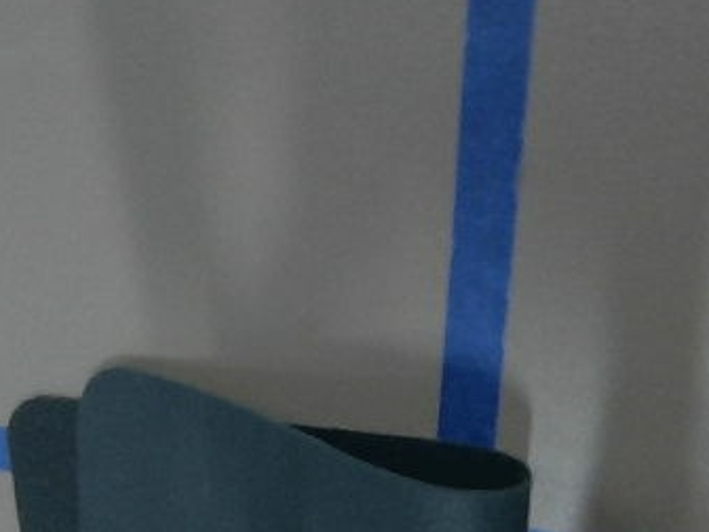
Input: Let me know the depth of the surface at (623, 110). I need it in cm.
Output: 15.0
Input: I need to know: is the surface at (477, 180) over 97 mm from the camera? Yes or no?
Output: yes
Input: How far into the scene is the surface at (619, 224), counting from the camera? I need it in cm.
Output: 15.4
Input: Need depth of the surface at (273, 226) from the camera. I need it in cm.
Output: 17.2
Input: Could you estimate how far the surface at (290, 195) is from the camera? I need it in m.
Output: 0.170
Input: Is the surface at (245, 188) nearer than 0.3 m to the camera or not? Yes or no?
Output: yes
